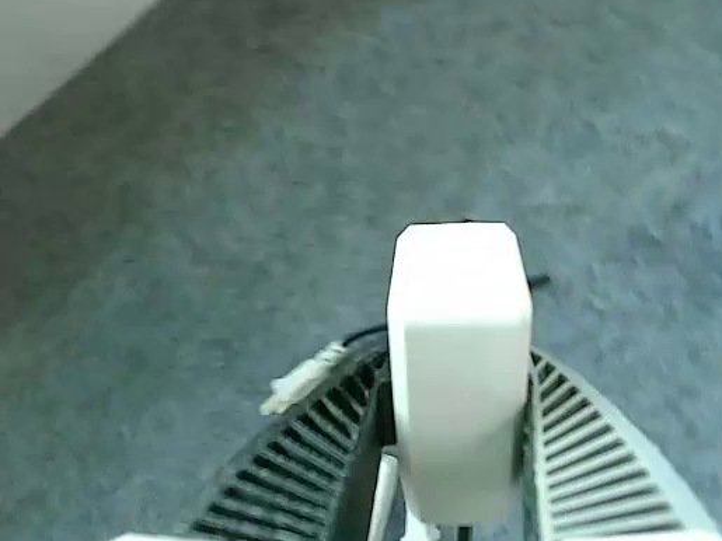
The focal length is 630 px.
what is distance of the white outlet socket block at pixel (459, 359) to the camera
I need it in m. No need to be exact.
Looks like 0.11 m.
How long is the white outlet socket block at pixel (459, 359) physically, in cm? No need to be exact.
Roughly 6 cm at its longest.
